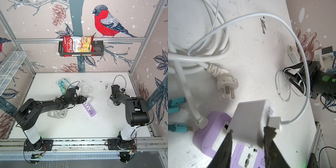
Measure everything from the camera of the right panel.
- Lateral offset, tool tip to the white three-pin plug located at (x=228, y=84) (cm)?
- left 2.8 centimetres
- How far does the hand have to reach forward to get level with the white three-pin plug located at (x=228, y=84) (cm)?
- 7.1 centimetres
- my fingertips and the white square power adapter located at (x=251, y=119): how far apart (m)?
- 0.020 metres
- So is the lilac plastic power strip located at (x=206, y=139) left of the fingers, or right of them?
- left
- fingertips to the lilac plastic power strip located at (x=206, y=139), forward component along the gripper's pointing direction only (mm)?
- 10 millimetres
